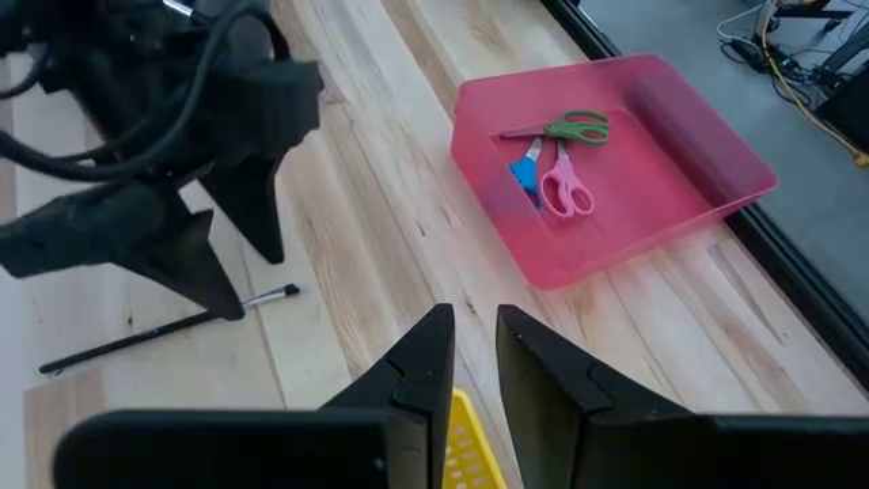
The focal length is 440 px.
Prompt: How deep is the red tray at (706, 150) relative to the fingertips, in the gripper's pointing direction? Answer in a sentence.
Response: Projected onto the approach axis, the distance from the fingertips to the red tray comes to 360mm.

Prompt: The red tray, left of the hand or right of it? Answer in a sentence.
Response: Relative to my fingers, the red tray is on my right.

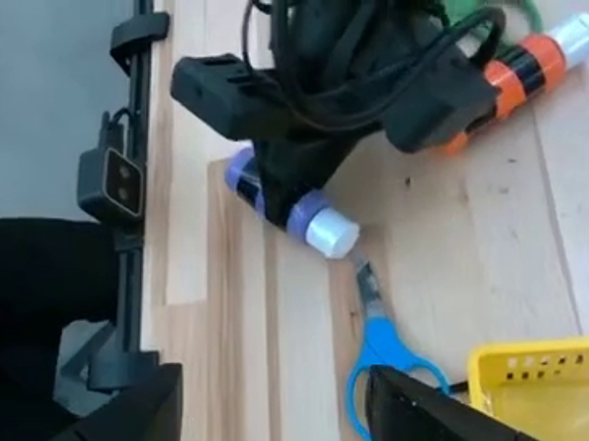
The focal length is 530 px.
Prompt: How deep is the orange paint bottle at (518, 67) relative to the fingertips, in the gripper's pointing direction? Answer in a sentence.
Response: Projected onto the approach axis, the distance from the fingertips to the orange paint bottle at (518, 67) comes to 232mm.

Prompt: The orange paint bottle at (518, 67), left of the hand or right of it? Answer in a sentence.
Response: Relative to my fingers, the orange paint bottle at (518, 67) is on my right.

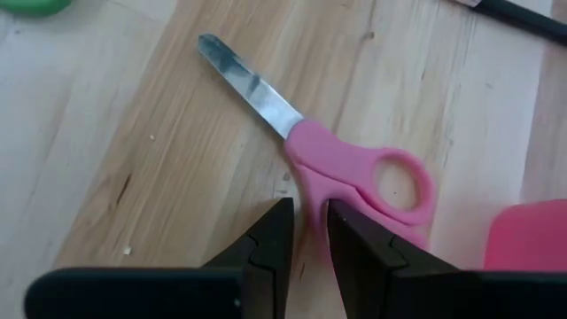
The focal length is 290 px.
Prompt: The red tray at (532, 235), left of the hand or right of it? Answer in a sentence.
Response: Relative to my fingers, the red tray at (532, 235) is on my right.

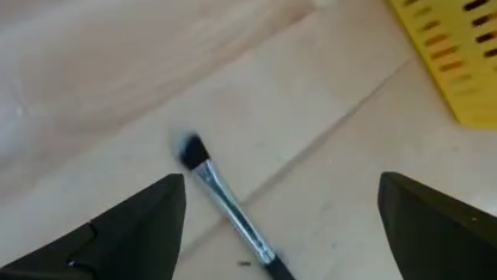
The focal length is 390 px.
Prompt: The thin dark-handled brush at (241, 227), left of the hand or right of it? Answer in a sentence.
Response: Relative to my fingers, the thin dark-handled brush at (241, 227) is on my left.

